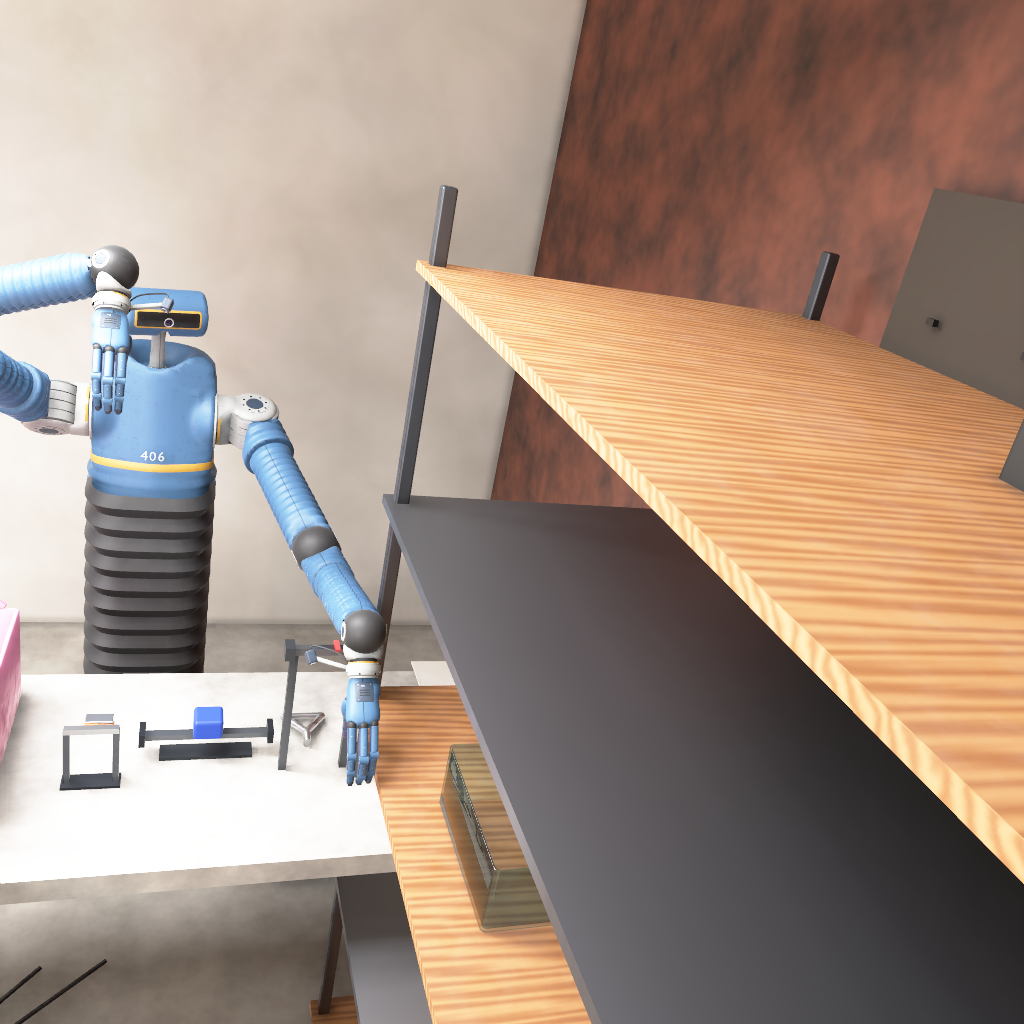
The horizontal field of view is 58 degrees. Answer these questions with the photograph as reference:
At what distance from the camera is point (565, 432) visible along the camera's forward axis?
330.3 cm

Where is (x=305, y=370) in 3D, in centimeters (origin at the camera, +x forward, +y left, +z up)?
(358.6, 79.8, 54.7)

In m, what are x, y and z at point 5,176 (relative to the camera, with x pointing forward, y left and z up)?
(3.030, 1.654, 1.096)

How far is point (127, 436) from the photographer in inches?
93.54

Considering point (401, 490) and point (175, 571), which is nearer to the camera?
point (401, 490)

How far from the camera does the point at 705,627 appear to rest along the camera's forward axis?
5.049ft

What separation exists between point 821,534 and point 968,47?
4.476 feet

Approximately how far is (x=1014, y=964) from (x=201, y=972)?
2.108 m

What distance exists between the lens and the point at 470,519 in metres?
1.764

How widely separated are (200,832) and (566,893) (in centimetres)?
110.0

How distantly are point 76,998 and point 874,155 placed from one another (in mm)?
2675

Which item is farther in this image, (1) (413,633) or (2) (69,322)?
(1) (413,633)

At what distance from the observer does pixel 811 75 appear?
207.2 cm

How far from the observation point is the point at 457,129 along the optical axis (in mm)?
3371

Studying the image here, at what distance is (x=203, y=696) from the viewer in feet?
7.148

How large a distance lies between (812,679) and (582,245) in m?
2.166

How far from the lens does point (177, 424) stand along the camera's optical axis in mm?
2406

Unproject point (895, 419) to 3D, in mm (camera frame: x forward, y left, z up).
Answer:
(1173, -485, 117)

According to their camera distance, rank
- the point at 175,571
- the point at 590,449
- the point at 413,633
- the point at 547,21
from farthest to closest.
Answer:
the point at 413,633 > the point at 547,21 > the point at 590,449 > the point at 175,571

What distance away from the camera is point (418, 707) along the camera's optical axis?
194.6 cm

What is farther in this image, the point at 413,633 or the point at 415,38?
the point at 413,633

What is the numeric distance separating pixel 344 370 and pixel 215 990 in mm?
2178

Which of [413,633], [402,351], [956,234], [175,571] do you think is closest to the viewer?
[956,234]
